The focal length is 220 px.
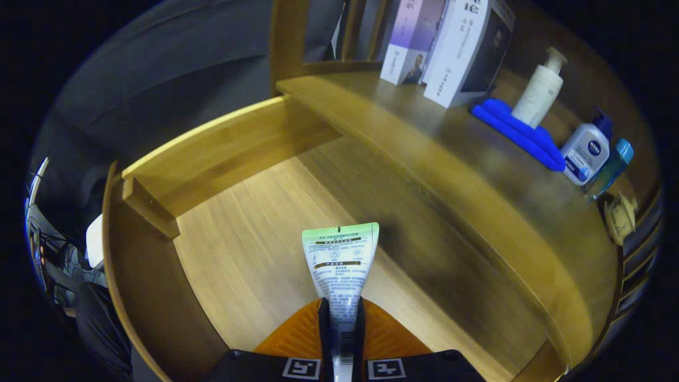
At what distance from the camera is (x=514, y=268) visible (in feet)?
0.285

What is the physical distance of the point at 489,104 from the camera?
0.642 ft

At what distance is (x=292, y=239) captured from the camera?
20.9 cm

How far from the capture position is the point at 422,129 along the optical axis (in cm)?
16.5

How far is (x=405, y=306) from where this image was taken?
170 millimetres

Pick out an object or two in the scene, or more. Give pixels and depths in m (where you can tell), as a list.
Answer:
- teal bottle (612,165)
- drawer (248,240): 0.206 m
- pump bottle (540,90)
- countertop (448,167): 0.136 m
- white bottle (586,153)
- blue cloth (518,133): 0.179 m

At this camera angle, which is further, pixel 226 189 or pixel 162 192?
pixel 226 189

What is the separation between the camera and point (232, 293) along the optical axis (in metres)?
0.169

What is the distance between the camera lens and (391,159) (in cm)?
13.7

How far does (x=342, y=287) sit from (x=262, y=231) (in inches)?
4.75

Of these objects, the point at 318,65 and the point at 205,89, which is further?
the point at 205,89

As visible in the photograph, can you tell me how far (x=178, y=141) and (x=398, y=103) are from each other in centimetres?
21.9

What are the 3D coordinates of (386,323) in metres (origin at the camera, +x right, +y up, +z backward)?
(0.025, -0.080, -0.095)

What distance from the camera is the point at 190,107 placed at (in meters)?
0.572

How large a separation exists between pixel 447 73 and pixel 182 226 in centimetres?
35.7

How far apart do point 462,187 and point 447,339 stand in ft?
0.563

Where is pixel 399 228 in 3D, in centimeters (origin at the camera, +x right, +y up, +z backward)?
(6.4, -4.5, -22.4)

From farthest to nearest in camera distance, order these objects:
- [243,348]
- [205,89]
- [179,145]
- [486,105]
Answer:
[205,89] > [486,105] > [179,145] > [243,348]
